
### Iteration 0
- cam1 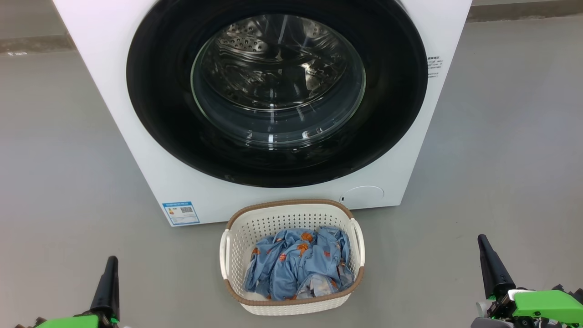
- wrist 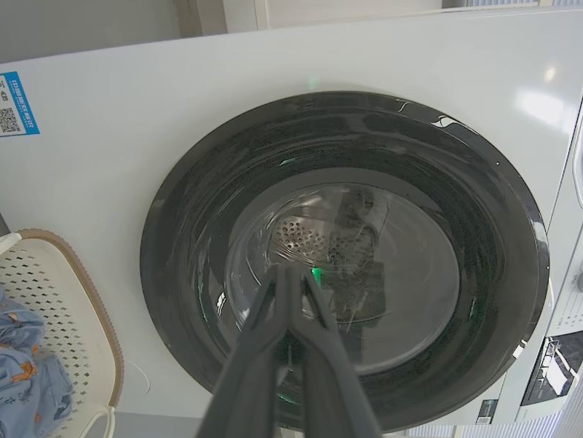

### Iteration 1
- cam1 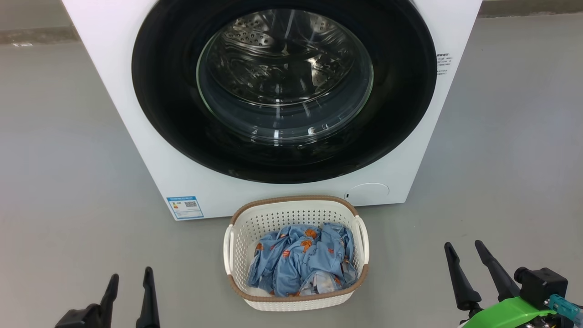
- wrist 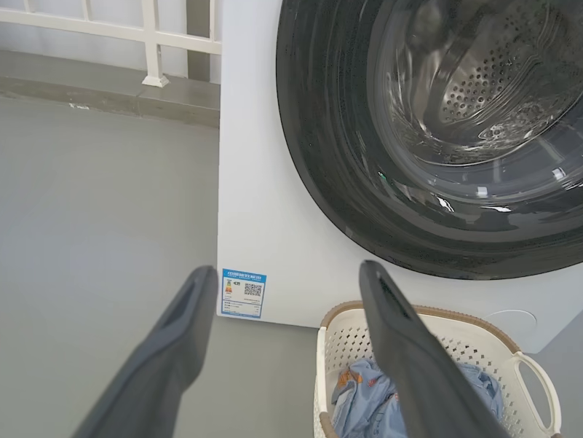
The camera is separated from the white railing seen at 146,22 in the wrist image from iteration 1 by 90.7 centimetres.
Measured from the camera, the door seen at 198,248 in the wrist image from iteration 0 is 39.6 centimetres away.
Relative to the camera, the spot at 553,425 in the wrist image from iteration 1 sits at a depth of 39.4 centimetres.
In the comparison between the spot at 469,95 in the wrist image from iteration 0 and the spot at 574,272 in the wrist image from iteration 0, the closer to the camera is the spot at 469,95 in the wrist image from iteration 0.
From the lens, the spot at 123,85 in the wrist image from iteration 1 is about 101.1 centimetres away.
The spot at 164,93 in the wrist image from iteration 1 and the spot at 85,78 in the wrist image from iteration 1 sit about 24.2 centimetres from each other.
